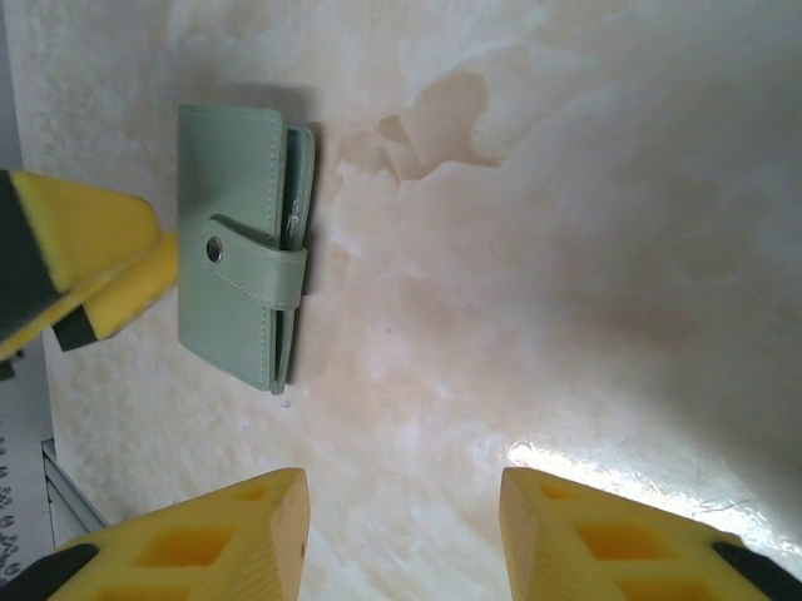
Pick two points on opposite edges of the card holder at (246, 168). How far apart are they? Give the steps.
Real size ≈ 10.4 cm
Edges: (235, 375), (248, 108)
Size in pixels = √((248 − 235)² + (375 − 108)²) = 267 px
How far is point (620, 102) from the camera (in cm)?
10.6
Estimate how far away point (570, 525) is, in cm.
6.9
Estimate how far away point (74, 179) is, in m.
0.373
